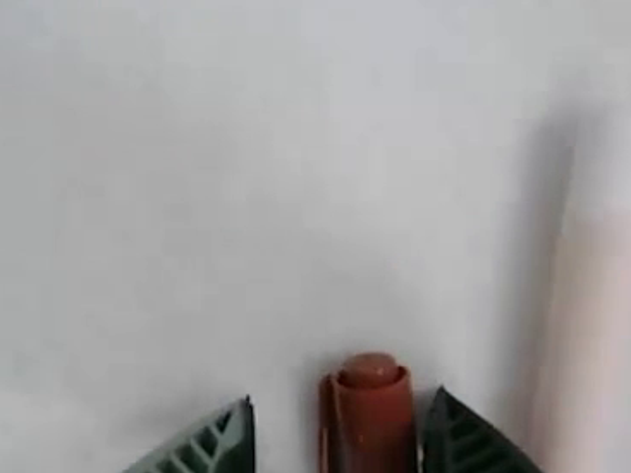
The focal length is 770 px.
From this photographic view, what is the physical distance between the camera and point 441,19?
11.5 cm

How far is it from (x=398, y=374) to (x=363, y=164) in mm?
34

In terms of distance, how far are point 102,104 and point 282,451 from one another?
62 millimetres

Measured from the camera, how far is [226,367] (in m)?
0.122

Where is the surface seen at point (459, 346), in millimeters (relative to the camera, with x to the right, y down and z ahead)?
(23, 18, 124)

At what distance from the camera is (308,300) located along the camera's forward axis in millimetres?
121

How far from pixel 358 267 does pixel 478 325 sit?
0.071 feet

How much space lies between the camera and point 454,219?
0.120 meters

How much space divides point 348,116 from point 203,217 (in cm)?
2.6

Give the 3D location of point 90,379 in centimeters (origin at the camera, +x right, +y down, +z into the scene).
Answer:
(-3.6, 2.3, 12.2)

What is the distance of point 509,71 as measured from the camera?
11.6 cm

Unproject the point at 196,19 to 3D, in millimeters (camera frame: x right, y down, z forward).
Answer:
(-17, -31, 113)

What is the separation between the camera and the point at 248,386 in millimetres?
125

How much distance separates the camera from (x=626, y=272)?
0.122m

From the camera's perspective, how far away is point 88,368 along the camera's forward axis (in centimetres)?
12.1

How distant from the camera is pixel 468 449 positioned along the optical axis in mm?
106

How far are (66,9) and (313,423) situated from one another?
73 mm
